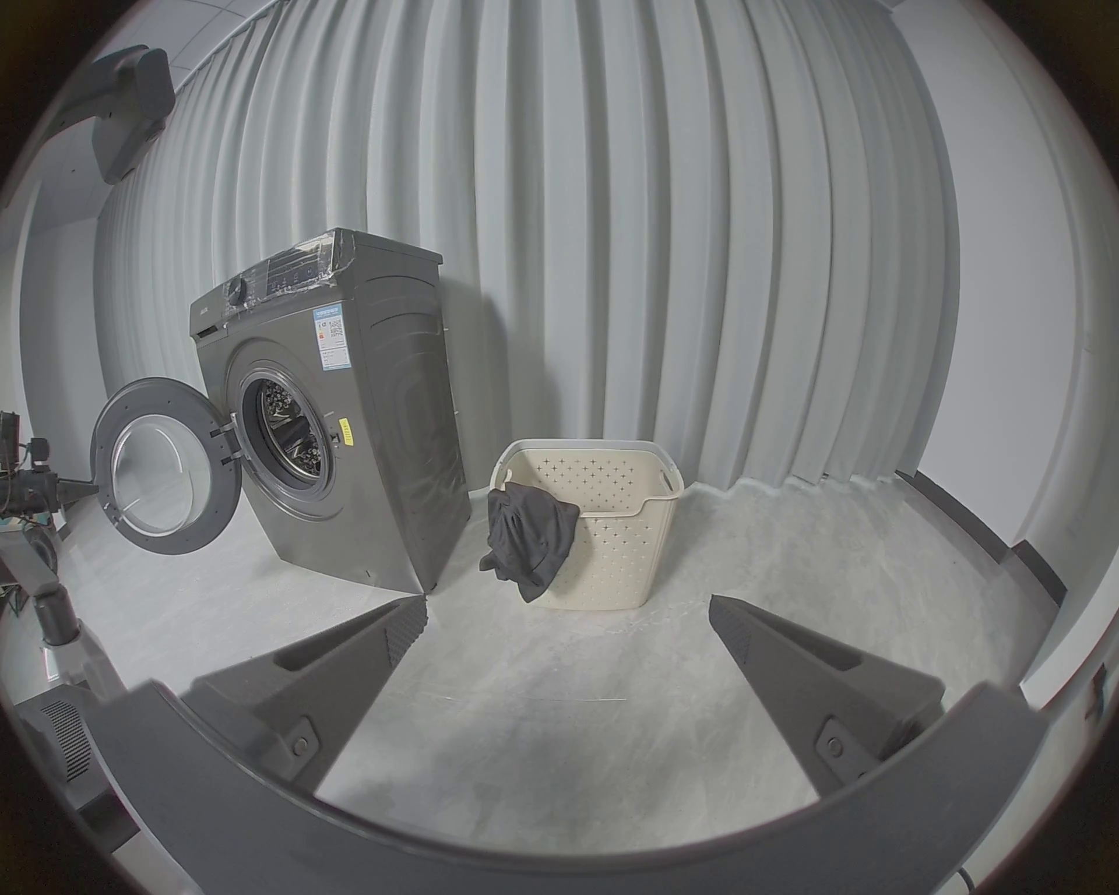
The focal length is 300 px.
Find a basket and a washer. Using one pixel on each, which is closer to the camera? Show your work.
Basket: pixel (627, 486), depth ~ 79.6 cm
Washer: pixel (324, 411), depth ~ 50.0 cm
Comparison: 50.0 < 79.6
Answer: washer
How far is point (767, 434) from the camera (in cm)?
105.8
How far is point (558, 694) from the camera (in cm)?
50.3
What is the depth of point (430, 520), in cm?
74.0
